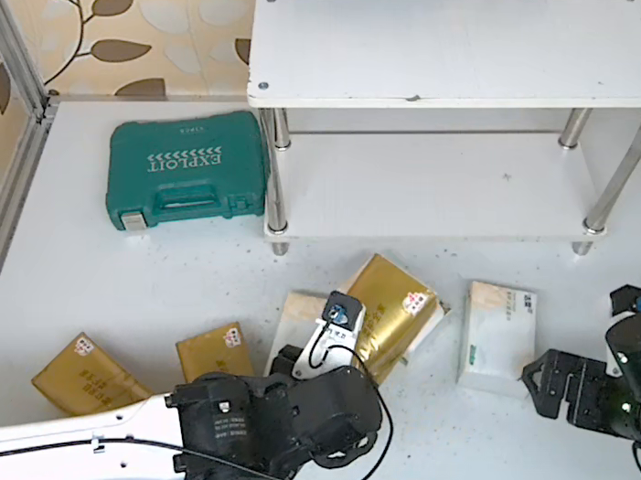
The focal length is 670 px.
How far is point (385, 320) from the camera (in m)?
0.725
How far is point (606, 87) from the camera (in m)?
0.764
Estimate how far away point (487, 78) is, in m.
0.771
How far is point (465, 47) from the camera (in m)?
0.809
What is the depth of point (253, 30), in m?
0.831
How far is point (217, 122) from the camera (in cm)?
113.7
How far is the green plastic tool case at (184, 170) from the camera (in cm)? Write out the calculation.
Actual size ≈ 18.0 cm
Edges: (179, 118), (189, 223)
Apparent size = √((189 - 179)² + (223 - 118)²) = 105 px
Distance = focal length × actual size / apparent size = 670 × 18.0 / 105 = 114.9 cm
